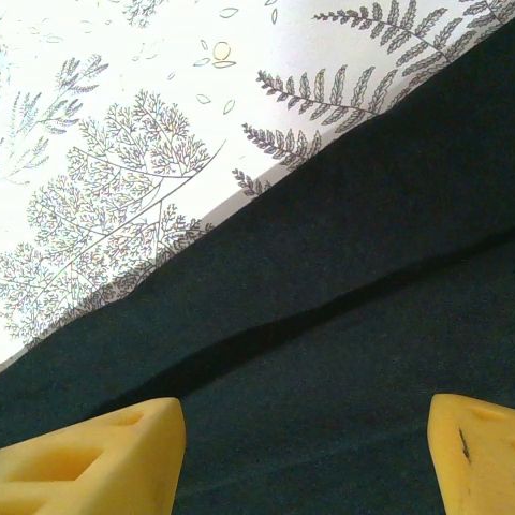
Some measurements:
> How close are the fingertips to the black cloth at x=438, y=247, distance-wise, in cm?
7.4 cm
